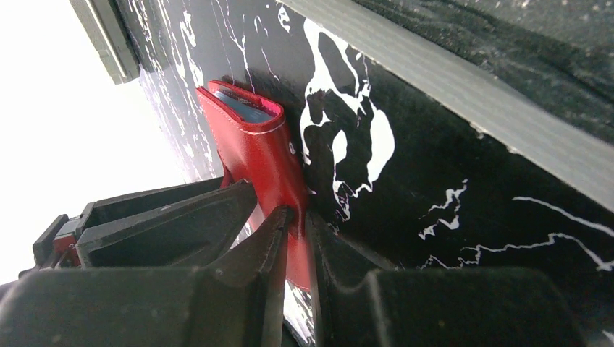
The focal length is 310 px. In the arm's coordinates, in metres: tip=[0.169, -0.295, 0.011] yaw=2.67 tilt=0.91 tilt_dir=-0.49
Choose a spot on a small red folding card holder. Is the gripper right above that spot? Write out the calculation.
Small red folding card holder: at (258, 158)
Where the gripper would land: (306, 207)
Offset right in the image ≈ -0.015 m
Offset up in the image ≈ 0.031 m
Image right, in the arm's axes = (cos(yaw), sin(yaw)) = (cos(2.67), sin(2.67)) = (-0.891, 0.454)
Image up, in the arm's axes = (-sin(yaw), cos(yaw)) = (-0.454, -0.891)
Move = offset right * image right + offset up * image up = -0.015 * (-0.891, 0.454) + 0.031 * (-0.454, -0.891) = (-0.001, -0.034) m
Goal = tip + move = (0.169, -0.295) + (-0.001, -0.034) = (0.168, -0.329) m
Distance to move = sqrt((-0.001)^2 + (-0.034)^2) = 0.034 m
Lined up (within 0.02 m)? 0.034 >= 0.02, so no
